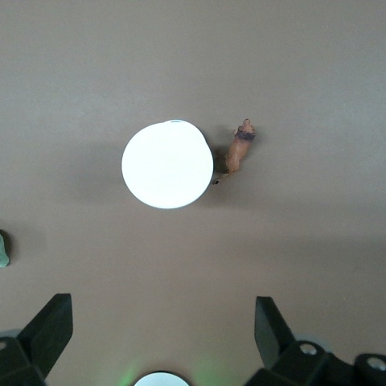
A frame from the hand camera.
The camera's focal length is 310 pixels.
Project the fingertip-to-white round-topped stand at column 167, row 163 vector onto the approach axis: how long is it? Don't use digits.
Answer: twenty-four centimetres
Which way in the onboard image, up or down, gets the tool pointing at the white round-topped stand at column 167, row 163?
Answer: up
